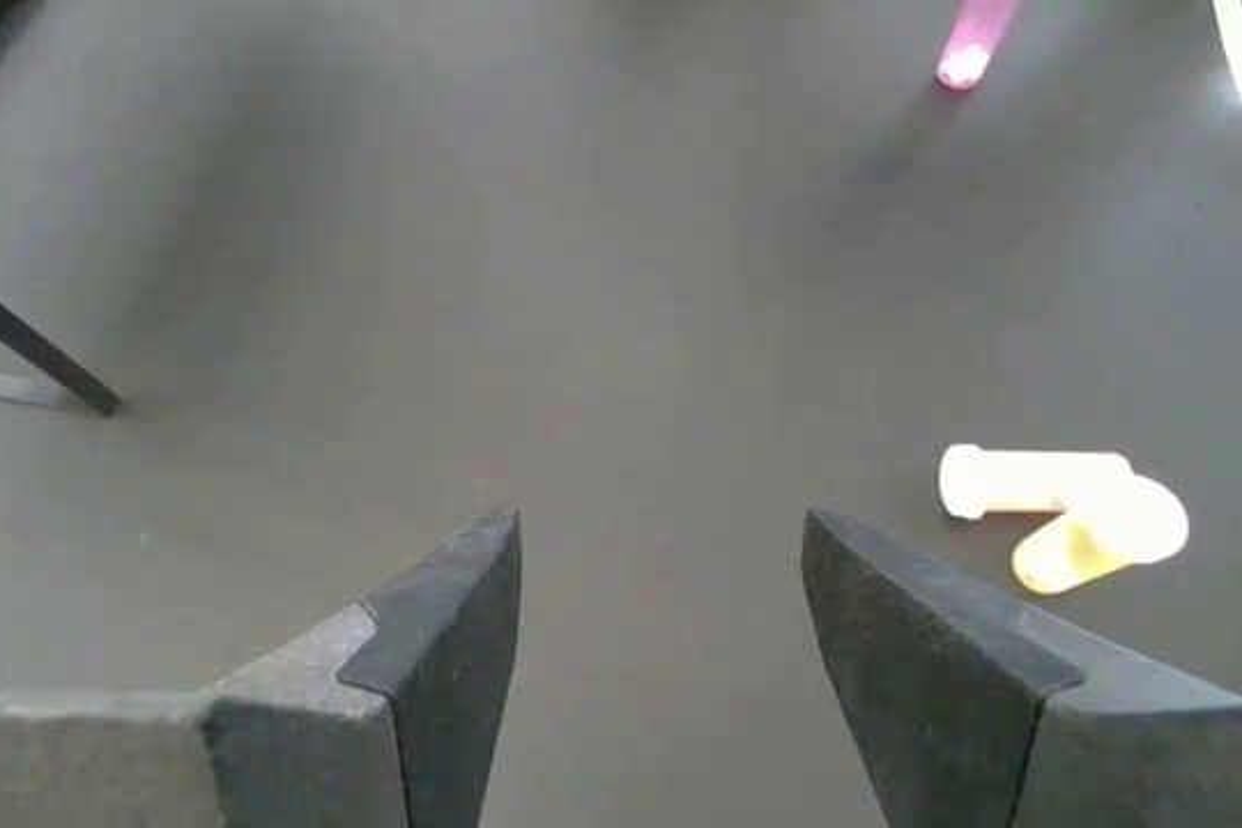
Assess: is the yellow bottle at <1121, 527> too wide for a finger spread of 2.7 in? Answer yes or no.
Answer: no
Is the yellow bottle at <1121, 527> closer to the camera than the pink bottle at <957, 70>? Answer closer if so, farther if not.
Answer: closer
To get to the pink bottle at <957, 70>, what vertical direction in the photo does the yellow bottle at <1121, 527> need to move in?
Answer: up
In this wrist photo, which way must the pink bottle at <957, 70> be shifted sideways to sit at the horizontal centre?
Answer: left
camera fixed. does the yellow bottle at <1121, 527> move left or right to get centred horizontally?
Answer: left
